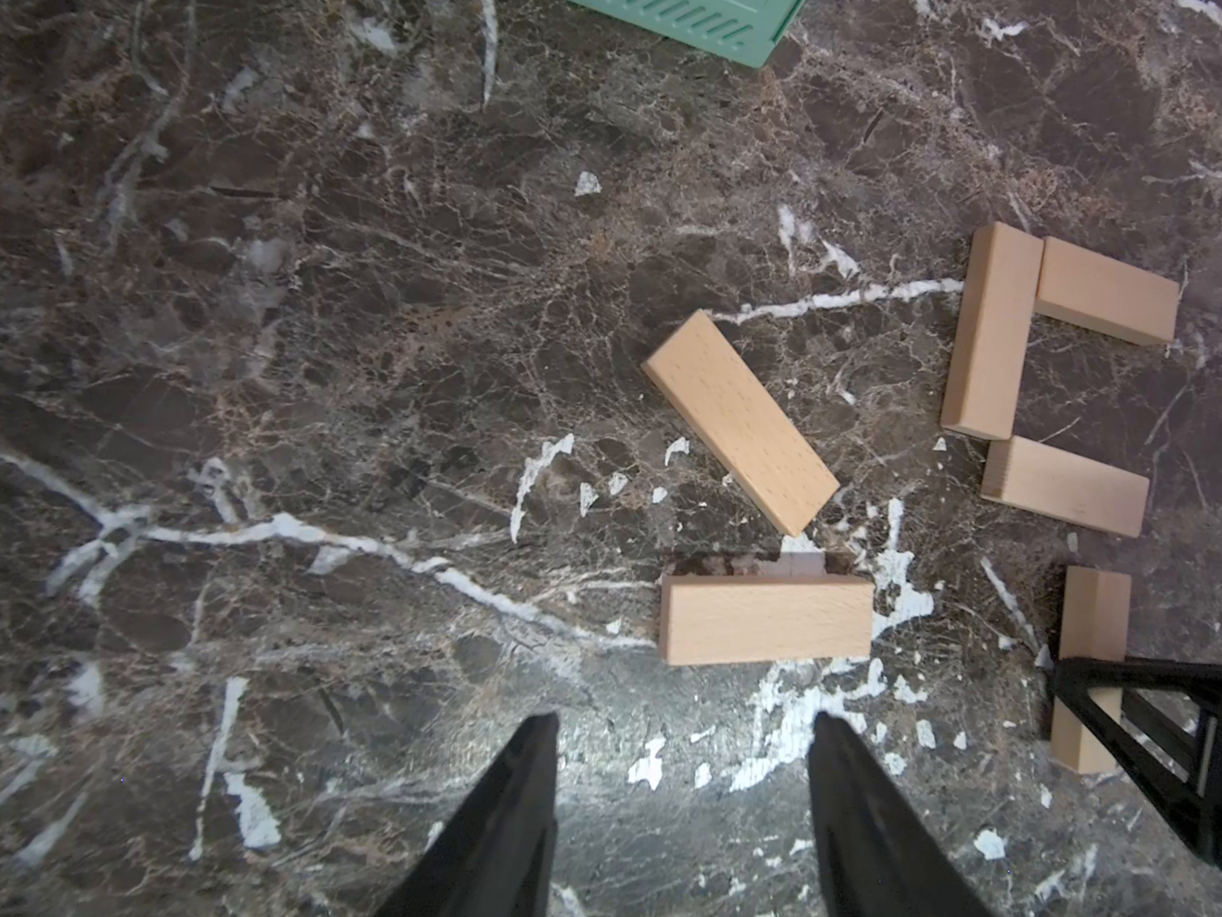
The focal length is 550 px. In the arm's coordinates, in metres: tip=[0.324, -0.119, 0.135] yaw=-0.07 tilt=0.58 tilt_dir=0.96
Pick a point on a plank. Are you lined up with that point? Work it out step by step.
Plank: at (695, 367)
Going straight down, the gripper lands at: (584, 586)
Error right in the image: about 0.040 m
Error up in the image: about 0.079 m
Image right, in the arm's axes = (cos(yaw), sin(yaw)) = (cos(-0.07), sin(-0.07)) = (0.998, -0.070)
Image up, in the arm's axes = (-sin(yaw), cos(yaw)) = (0.070, 0.998)
Move = error right * image right + error up * image up = 0.040 * (0.998, -0.070) + 0.079 * (0.070, 0.998) = (0.045, 0.076) m
Goal = tip + move = (0.324, -0.119) + (0.045, 0.076) = (0.369, -0.043) m
Distance to move = sqrt(0.045^2 + 0.076^2) = 0.088 m
Lined up (within 0.02 m)? 0.088 >= 0.02, so no
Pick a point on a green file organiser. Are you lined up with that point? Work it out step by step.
Green file organiser: at (722, 3)
Going straight down, the gripper lands at: (584, 586)
Error right in the image: about 0.044 m
Error up in the image: about 0.200 m
Image right, in the arm's axes = (cos(yaw), sin(yaw)) = (cos(-0.07), sin(-0.07)) = (0.998, -0.070)
Image up, in the arm's axes = (-sin(yaw), cos(yaw)) = (0.070, 0.998)
Move = error right * image right + error up * image up = 0.044 * (0.998, -0.070) + 0.200 * (0.070, 0.998) = (0.058, 0.197) m
Goal = tip + move = (0.324, -0.119) + (0.058, 0.197) = (0.382, 0.078) m
Distance to move = sqrt(0.058^2 + 0.197^2) = 0.205 m
Lined up (within 0.02 m)? 0.205 >= 0.02, so no
